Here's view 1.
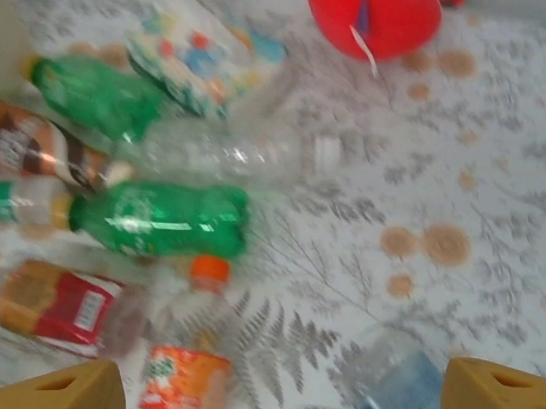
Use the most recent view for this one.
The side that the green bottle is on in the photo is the left.
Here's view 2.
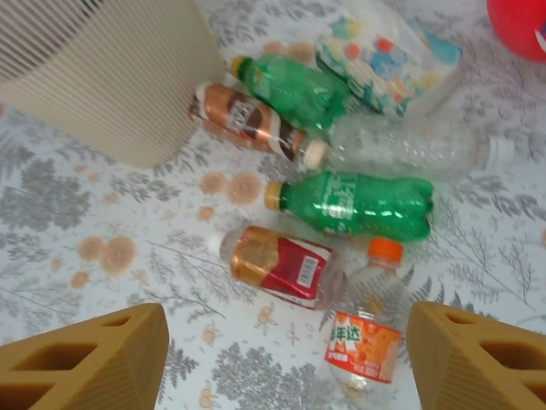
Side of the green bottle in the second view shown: right.
